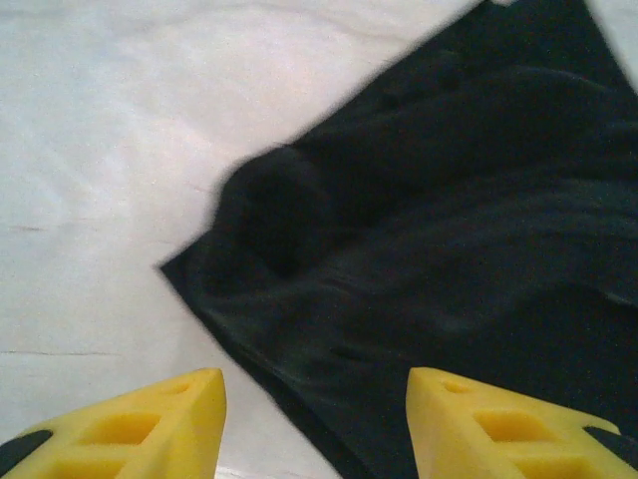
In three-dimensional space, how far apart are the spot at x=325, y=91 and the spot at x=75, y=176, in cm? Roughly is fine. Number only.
11

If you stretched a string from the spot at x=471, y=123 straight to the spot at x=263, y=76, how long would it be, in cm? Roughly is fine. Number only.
9

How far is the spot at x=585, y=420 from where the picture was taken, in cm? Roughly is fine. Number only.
6

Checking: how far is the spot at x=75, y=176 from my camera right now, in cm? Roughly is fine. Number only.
16

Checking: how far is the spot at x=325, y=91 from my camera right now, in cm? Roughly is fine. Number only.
18

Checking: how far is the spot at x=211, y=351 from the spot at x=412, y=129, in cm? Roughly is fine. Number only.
12

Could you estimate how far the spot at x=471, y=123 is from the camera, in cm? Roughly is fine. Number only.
16

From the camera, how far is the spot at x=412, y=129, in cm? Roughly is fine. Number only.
16

